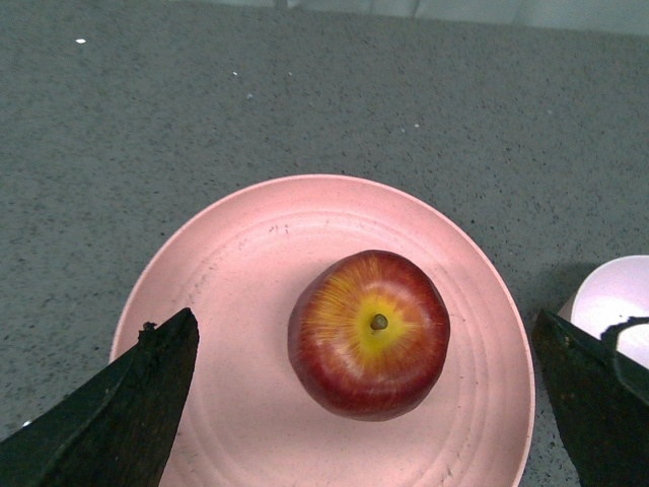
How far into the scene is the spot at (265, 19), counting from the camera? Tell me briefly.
Maybe 38.1 cm.
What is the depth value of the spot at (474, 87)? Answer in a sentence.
It's roughly 36.3 cm from the lens.
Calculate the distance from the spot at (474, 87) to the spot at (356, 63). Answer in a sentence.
That's roughly 10.8 cm.
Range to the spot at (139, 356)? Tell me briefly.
Roughly 8.0 cm.
